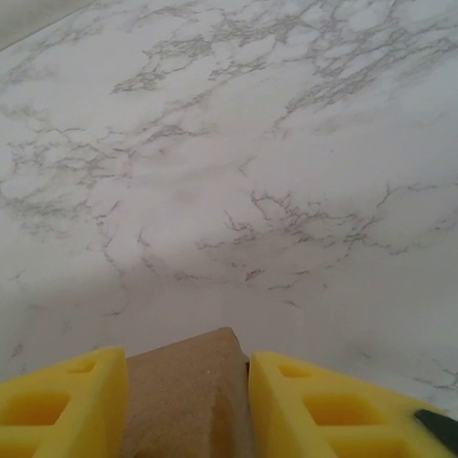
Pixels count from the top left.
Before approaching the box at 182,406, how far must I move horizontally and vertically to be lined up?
left by 2 mm / down by 5 mm
